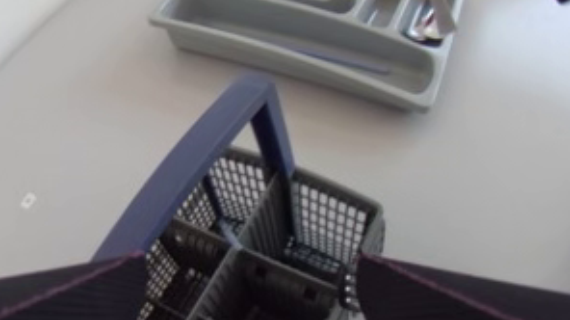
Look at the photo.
Input: Estimate the real-world distance between point 266,301 and point 185,49.
Output: That's roughly 36.9 centimeters.
Input: Estimate the real-world distance between point 25,72 and point 33,213.
Output: That's roughly 27.1 centimeters.
Input: Estimate the real-world distance between point 428,139 and point 266,187.
Output: That's roughly 22.9 centimeters.
Input: Let me know the depth of point 497,290.
Output: Roughly 6.9 centimeters from the viewpoint.
Input: Point 33,213 vs point 266,187: how much deeper into the scene is the first?
Output: Something like 14.1 centimeters.
Input: What's the depth of point 185,49 in this frame?
Output: Roughly 55.8 centimeters.
Input: How far does the camera sit from point 428,139?
Output: I'd estimate 44.1 centimeters.
Input: How far away does point 266,301 sit from the point where this was shot?
Output: Estimated at 31.9 centimeters.
